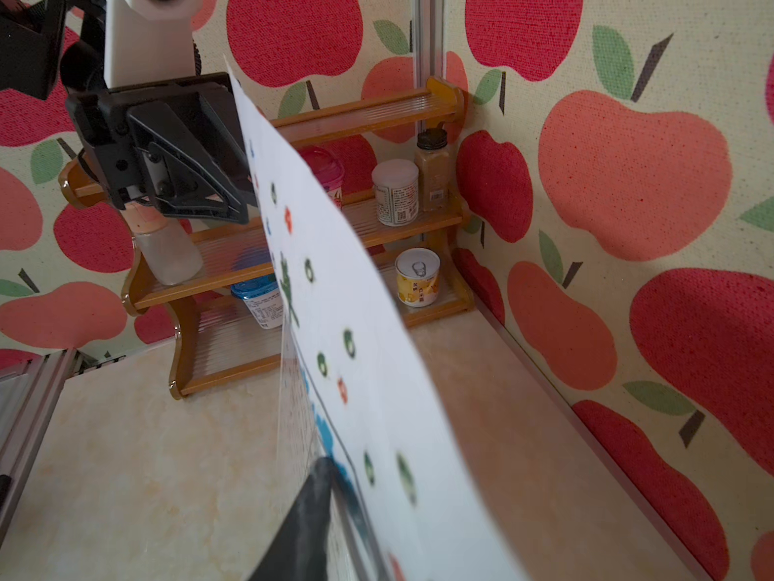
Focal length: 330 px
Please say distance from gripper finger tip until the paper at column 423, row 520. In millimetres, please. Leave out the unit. 41
